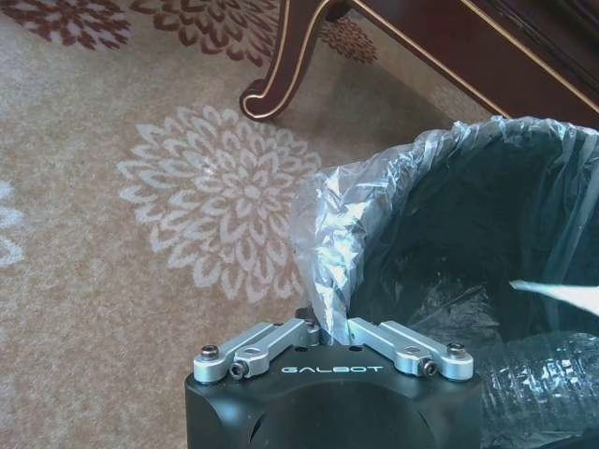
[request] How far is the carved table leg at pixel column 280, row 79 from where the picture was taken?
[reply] 73.0 centimeters
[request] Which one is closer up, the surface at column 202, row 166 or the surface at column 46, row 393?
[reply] The surface at column 46, row 393
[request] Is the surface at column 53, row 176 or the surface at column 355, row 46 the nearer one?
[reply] The surface at column 53, row 176
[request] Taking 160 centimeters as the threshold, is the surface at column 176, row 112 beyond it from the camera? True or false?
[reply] False
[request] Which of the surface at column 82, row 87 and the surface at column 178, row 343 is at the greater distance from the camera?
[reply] The surface at column 82, row 87
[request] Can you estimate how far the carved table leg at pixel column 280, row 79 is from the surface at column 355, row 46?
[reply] 66.6 centimeters
